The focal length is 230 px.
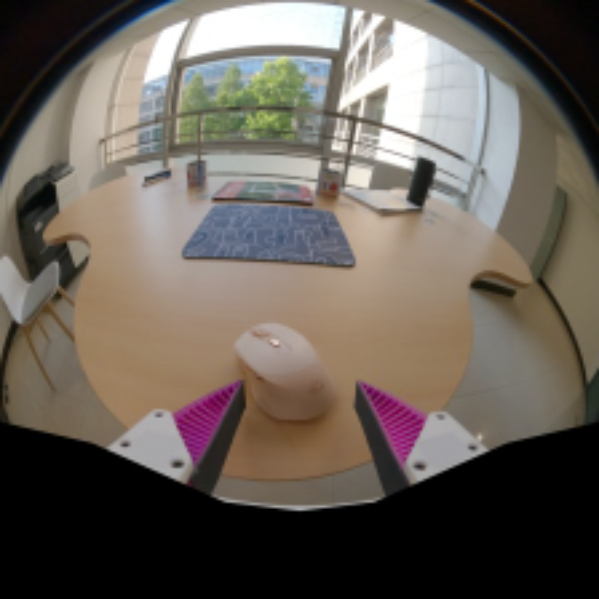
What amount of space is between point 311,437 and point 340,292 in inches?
8.14

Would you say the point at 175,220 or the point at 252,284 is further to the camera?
the point at 175,220

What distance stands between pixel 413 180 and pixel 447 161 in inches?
66.36

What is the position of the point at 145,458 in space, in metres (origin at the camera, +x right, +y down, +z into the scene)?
(-0.059, 0.061, 0.056)

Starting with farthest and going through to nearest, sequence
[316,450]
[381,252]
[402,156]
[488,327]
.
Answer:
[402,156] → [488,327] → [381,252] → [316,450]

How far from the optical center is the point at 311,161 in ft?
5.873

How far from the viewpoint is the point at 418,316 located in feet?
1.036

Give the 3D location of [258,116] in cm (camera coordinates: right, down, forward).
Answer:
(-35.9, -156.3, 152.1)

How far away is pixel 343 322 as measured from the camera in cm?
29.3

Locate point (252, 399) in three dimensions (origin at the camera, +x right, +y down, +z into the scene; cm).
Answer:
(-4.4, 9.5, 20.2)

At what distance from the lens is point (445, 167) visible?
1.757 m

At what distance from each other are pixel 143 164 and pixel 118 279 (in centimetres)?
242.1

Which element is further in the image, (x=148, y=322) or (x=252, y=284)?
(x=252, y=284)

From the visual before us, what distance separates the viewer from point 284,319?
0.284m

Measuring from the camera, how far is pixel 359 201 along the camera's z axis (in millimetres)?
681

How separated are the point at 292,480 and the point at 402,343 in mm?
208

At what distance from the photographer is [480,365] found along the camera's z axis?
3.917 feet

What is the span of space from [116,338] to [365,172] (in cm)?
214.3

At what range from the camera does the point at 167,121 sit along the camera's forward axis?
4.666 feet

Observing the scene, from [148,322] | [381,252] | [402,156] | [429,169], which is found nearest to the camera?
[148,322]

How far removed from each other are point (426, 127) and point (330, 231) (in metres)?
3.531

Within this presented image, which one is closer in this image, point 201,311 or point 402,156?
point 201,311

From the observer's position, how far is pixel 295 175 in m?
1.875
